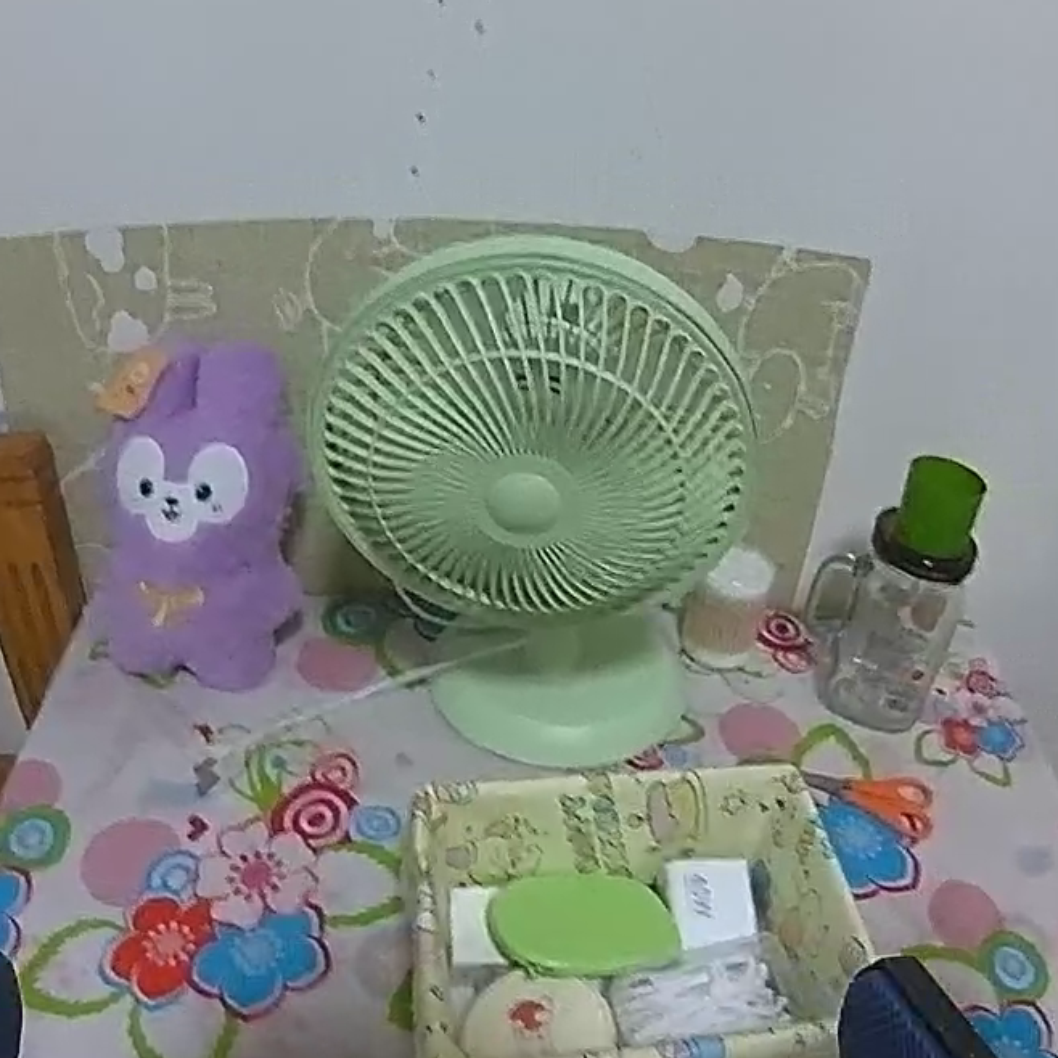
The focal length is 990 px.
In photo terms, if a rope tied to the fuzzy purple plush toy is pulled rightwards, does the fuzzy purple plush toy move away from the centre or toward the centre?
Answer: Toward the centre.
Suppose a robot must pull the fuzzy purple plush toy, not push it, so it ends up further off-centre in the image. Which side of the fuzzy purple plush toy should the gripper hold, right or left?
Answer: Left.
